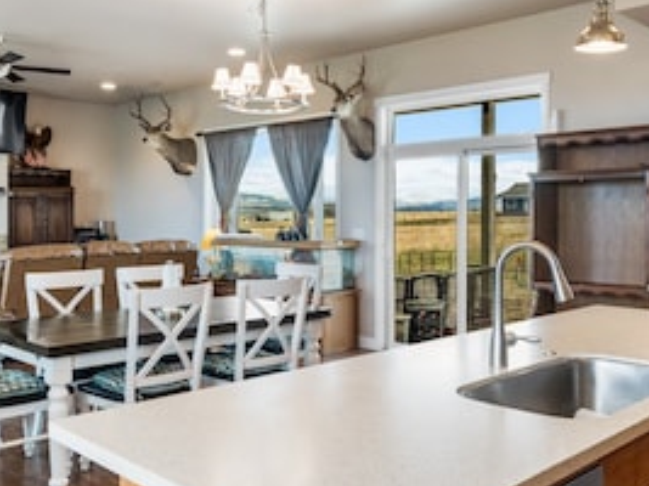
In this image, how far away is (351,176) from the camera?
282 inches

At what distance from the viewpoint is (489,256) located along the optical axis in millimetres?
6247

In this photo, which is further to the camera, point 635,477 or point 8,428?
point 8,428

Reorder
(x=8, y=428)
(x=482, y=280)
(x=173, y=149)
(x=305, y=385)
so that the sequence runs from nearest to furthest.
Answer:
(x=305, y=385) → (x=8, y=428) → (x=482, y=280) → (x=173, y=149)

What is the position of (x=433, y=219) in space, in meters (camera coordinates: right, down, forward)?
(1.01, -0.22, 6.57)

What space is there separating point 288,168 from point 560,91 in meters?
3.23

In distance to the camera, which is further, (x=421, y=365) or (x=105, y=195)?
(x=105, y=195)

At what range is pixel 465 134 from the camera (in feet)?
20.7

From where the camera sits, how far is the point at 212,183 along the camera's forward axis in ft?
29.5

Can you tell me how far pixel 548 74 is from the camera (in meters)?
5.61

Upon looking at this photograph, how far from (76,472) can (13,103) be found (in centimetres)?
651

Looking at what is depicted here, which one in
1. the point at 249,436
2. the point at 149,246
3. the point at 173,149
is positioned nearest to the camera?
the point at 249,436

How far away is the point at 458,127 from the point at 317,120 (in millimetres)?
1680

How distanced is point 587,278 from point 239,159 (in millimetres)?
4550

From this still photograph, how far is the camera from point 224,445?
1445 mm

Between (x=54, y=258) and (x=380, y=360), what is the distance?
182 inches

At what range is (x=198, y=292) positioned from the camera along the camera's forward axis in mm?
3565

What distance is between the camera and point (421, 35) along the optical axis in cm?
638

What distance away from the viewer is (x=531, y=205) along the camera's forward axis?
551 cm

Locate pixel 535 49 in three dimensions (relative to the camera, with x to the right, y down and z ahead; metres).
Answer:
(1.70, -1.55, 5.69)

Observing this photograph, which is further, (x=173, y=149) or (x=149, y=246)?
(x=173, y=149)

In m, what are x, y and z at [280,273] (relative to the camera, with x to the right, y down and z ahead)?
(-0.34, 0.24, 5.78)

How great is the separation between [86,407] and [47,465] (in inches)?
13.8
